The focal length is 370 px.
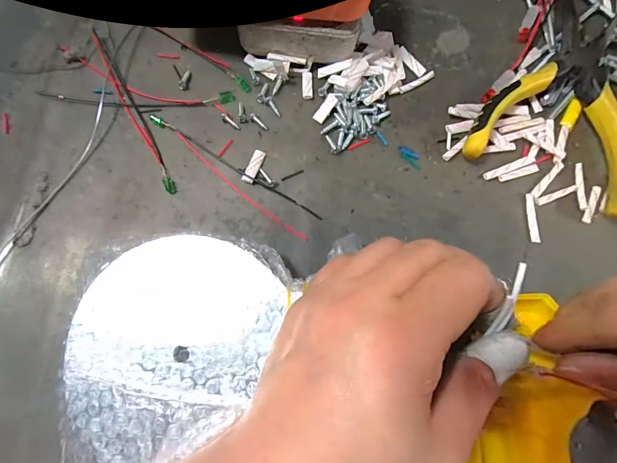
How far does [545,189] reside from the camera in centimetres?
24.1

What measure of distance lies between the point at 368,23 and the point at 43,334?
28.0cm

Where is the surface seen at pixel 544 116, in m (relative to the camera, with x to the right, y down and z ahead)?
(0.152, -0.075, 0.257)

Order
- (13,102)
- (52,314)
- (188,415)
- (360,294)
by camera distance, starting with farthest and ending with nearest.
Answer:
(13,102) > (52,314) > (188,415) > (360,294)

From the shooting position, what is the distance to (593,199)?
244 millimetres

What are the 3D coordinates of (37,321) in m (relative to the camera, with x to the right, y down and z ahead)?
(-0.148, 0.049, 0.185)

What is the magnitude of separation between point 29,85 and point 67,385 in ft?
0.618

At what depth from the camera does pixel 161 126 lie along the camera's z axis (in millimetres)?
224

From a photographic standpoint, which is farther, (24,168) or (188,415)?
(24,168)

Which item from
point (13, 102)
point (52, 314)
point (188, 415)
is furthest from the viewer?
point (13, 102)

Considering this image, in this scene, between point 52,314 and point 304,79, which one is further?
point 304,79

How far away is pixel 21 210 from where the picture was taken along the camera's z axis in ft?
0.640

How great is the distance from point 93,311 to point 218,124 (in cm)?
13.2

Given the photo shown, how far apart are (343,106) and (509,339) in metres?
0.160

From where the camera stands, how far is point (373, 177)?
23.4cm

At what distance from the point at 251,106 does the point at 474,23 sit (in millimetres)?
170

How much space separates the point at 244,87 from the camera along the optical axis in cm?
23.3

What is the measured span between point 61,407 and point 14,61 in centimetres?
22.0

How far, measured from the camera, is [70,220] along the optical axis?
0.204 metres

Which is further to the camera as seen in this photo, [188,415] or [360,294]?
[188,415]

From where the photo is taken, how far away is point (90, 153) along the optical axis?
0.214 meters

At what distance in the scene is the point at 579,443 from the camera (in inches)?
8.30

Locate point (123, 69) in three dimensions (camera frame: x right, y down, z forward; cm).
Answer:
(-12.3, -10.7, 23.0)
